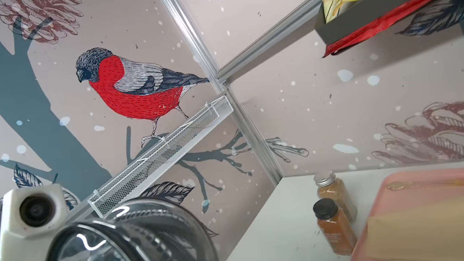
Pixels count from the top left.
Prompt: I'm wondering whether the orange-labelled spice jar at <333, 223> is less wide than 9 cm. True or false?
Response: true

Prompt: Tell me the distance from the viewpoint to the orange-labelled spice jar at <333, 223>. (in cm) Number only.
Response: 43.9

